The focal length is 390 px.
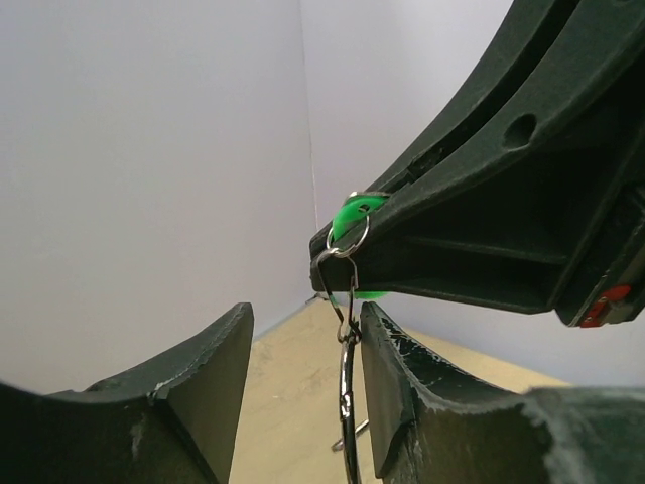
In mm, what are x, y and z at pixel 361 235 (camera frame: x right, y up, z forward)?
(10, 3, 122)

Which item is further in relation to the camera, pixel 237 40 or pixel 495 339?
pixel 495 339

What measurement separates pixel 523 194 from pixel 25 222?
56.7 centimetres

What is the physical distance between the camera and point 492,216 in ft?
0.39

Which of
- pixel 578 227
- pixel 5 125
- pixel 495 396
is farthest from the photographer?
pixel 5 125

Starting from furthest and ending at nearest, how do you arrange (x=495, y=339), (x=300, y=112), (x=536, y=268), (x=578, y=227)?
(x=300, y=112)
(x=495, y=339)
(x=536, y=268)
(x=578, y=227)

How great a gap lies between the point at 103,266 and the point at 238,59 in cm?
40.5

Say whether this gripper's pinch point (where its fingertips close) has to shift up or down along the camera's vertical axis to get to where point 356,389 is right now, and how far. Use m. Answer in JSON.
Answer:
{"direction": "down", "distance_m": 0.209}

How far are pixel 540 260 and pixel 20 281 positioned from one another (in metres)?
0.58

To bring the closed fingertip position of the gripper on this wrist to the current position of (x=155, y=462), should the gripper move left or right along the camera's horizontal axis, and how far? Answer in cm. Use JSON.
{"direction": "left", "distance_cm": 1.9}

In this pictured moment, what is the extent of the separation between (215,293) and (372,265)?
2.094ft

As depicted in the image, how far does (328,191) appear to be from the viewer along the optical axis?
86.5cm

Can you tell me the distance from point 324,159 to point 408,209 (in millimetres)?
753

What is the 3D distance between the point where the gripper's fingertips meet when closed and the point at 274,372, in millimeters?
581

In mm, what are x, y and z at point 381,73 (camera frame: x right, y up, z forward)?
(96, 307, 696)

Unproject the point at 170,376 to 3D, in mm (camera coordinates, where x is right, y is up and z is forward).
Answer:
(-32, -27, 79)

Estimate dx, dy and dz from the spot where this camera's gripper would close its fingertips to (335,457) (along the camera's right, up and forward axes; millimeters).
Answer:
(18, -258, 372)

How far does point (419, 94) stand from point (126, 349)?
0.63 m

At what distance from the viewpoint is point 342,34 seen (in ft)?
2.37

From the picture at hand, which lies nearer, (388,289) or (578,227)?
(578,227)

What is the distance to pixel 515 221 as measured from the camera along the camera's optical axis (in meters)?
0.12

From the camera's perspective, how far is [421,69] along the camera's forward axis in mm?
647

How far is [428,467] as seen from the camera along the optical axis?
6.1 cm

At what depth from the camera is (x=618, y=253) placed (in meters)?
0.10

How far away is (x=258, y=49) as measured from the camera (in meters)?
0.70

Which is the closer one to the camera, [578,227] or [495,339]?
[578,227]

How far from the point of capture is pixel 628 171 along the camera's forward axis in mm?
91
